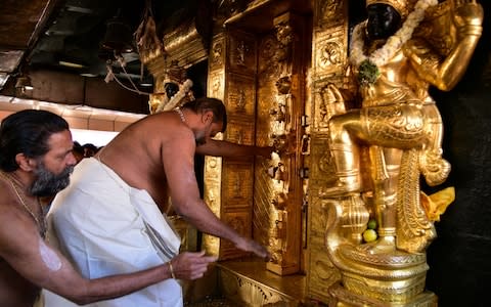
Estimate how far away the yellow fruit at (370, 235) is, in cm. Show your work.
Edges: (362, 235), (377, 235)
Real size ~ 8.8 cm
Apparent size = 377 - 362 = 15 px
Focal length ~ 390 px
Distance = focal length * real size / apparent size = 390 * 8.8 / 15 = 228.8 cm
